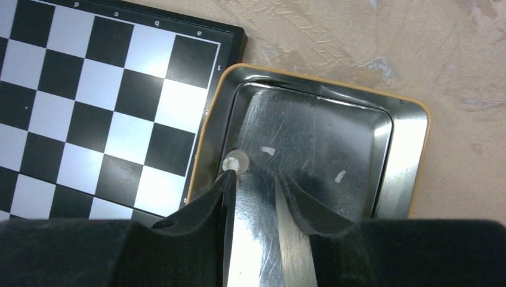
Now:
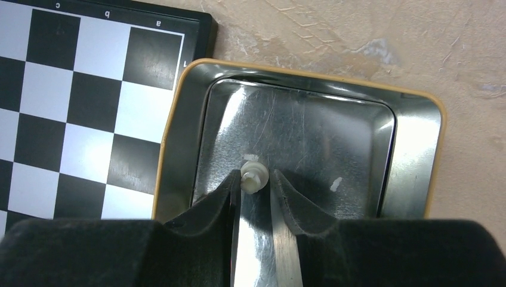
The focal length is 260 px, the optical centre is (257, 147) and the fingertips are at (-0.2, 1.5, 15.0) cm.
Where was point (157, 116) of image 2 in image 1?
[192, 109]
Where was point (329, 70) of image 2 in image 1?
[339, 80]
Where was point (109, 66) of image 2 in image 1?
[155, 66]
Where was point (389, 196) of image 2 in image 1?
[385, 189]
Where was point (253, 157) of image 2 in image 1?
[270, 150]
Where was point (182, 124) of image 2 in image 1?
[216, 118]
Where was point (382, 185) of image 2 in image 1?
[379, 180]
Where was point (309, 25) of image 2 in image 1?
[324, 42]
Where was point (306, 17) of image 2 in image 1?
[321, 35]
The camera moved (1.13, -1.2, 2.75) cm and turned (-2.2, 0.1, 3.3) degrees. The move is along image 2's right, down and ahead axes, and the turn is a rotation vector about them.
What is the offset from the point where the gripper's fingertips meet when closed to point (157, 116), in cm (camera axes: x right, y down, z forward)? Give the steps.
Same point in image 1: (192, 109)
Lens distortion: small
Without the rotation = (192, 109) rotated by (2.2, -0.1, -3.3) degrees = (189, 103)
Disparity in x = 189 - 157 = 32 px
Pixels from centre = 189 - 257 = -68 px
Depth = (focal length × move right - pixels from centre × move ahead) / disparity = (260 × 1.13 - (-68) × 2.75) / 32 = (293.8 - (-187)) / 32 = 480.8 / 32 = 15.0 cm
Right of the camera = (x - centre x) × depth / focal length = (157 - 257) × 15.0 / 260 = -5.8 cm
Down from the camera = (y - centre y) × depth / focal length = (116 - 147) × 15.0 / 260 = -1.8 cm
Offset = (right, down, depth) - fingertips = (-5.8, -1.8, 15.0) - (-0.2, 1.5, 15.0) = (-5.6, -3.3, 0.0) cm
Would closing now pinch that exact spot? no
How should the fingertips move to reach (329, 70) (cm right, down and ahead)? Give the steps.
Same point in image 1: (339, 80)
Lens distortion: small
Without the rotation = (339, 80) rotated by (2.2, -0.1, -3.3) degrees = (335, 65)
Disparity in x = 335 - 329 = 6 px, too small to triangulate
Estimated depth ≈ 15.6 cm
Right of the camera = (x - centre x) × depth / focal length = (329 - 257) × 15.6 / 260 = 4.3 cm
Down from the camera = (y - centre y) × depth / focal length = (70 - 147) × 15.6 / 260 = -4.6 cm
Offset = (right, down, depth) - fingertips = (4.3, -4.6, 15.6) - (-0.2, 1.5, 15.0) = (4.5, -6.1, 0.6) cm
Would closing now pinch that exact spot? no
